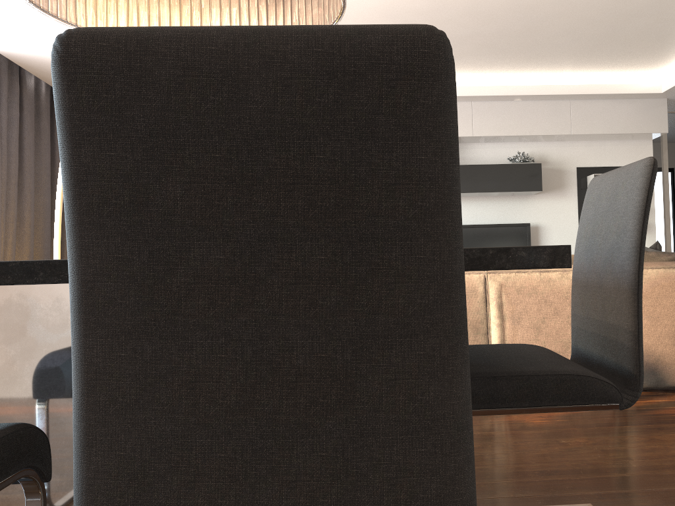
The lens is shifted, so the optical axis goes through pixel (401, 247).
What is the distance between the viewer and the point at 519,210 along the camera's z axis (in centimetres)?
698

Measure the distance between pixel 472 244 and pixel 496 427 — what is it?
4.39 metres

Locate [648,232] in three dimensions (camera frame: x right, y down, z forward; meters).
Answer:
(3.01, -0.17, 7.05)

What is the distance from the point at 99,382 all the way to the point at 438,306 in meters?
0.34

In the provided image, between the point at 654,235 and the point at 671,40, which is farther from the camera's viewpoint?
the point at 654,235

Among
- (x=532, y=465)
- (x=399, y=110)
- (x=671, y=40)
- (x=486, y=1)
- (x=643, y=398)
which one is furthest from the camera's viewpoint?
(x=671, y=40)

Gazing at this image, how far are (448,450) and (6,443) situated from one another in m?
0.77

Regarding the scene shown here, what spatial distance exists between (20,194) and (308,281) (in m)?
5.89

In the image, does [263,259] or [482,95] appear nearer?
[263,259]

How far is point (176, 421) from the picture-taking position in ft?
1.85

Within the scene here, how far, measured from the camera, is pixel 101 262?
1.81 ft

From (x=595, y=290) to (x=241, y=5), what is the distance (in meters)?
1.18

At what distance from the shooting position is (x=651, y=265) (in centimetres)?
307

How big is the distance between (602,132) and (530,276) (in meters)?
4.17

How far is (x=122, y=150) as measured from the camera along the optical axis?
534mm

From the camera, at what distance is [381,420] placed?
57 centimetres

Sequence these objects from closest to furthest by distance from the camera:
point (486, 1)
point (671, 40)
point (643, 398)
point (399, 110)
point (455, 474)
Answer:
point (399, 110) → point (455, 474) → point (643, 398) → point (486, 1) → point (671, 40)

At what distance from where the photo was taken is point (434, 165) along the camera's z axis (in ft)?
1.82

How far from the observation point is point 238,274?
555 millimetres

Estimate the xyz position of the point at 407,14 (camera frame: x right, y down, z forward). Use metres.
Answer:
(0.05, -1.86, 4.63)

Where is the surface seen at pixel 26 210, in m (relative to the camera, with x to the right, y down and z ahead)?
(-3.47, -0.34, 5.36)

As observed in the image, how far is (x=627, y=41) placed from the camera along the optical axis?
5382 mm

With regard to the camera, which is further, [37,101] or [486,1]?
[37,101]
